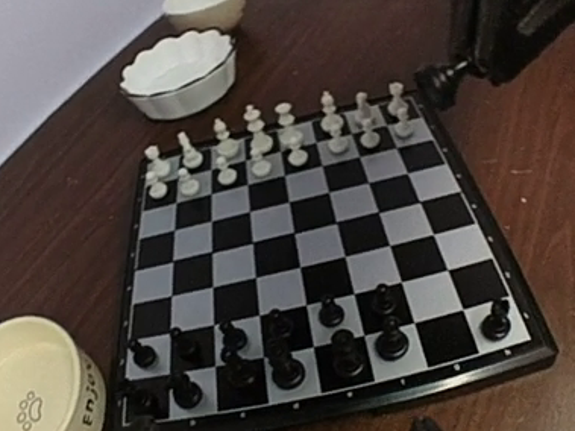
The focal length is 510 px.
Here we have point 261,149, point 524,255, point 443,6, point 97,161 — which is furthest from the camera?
point 443,6

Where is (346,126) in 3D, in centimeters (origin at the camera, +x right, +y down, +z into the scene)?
(5.2, -7.8, 44.3)

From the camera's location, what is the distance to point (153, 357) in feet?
1.066

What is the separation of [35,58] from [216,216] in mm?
420

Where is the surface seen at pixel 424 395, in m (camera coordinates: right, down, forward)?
(0.077, 0.102, 0.270)

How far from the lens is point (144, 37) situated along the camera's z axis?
0.734 metres

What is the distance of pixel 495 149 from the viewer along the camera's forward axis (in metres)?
0.405

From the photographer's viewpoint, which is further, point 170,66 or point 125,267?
point 170,66

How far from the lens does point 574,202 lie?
349mm

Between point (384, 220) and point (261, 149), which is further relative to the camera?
point (261, 149)

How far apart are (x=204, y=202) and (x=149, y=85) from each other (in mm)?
235

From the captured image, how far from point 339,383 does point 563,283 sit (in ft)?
0.540

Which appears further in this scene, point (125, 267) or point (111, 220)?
point (111, 220)

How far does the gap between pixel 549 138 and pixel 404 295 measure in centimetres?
20.8

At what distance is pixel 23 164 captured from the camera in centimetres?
56.7

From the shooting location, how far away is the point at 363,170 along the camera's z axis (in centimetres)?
40.0

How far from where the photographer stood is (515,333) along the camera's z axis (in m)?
0.280

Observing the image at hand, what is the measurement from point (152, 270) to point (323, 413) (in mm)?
175

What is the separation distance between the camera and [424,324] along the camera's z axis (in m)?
0.300

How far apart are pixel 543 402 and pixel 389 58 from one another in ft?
1.293

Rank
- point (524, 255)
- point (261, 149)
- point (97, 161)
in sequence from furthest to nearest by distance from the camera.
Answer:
point (97, 161) → point (261, 149) → point (524, 255)

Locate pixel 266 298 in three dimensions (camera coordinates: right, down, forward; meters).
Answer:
(-0.014, 0.055, 0.340)

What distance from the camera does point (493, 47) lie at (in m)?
0.135
